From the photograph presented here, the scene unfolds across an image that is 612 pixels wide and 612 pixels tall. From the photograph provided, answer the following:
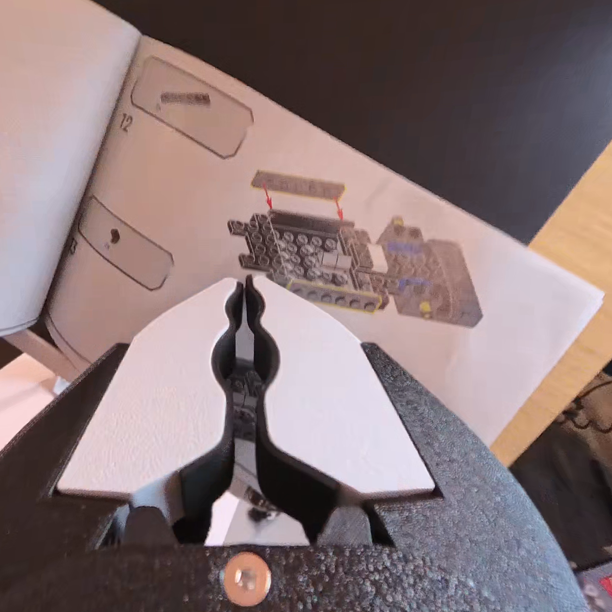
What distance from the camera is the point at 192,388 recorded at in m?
0.08

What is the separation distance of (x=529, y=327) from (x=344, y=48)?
0.11 m

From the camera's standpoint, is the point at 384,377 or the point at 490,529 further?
the point at 384,377

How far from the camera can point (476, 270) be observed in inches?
5.51

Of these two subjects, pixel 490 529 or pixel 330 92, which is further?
pixel 330 92

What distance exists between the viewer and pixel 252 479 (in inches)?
5.79

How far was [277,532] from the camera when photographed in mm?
319

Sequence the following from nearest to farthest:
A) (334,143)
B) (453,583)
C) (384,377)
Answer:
(453,583) → (384,377) → (334,143)

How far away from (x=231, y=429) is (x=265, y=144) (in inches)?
4.05

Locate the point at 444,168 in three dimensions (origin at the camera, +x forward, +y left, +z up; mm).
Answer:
(145, -47, 48)

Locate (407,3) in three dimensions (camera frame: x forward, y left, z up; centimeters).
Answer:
(13.7, -3.2, 10.1)

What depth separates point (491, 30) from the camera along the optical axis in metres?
0.14

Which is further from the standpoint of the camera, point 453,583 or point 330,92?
point 330,92

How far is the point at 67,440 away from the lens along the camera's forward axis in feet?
0.22

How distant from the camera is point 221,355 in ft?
0.31

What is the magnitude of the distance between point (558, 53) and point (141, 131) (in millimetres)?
143

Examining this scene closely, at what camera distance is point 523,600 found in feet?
0.18

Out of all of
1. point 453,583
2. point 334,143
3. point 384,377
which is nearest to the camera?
point 453,583

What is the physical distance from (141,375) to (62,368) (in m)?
0.10

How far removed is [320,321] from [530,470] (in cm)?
213.5

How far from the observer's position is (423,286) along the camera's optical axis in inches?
5.53

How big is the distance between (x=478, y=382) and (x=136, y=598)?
4.98 inches

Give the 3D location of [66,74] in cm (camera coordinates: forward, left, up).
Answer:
(12.4, 8.4, 8.0)
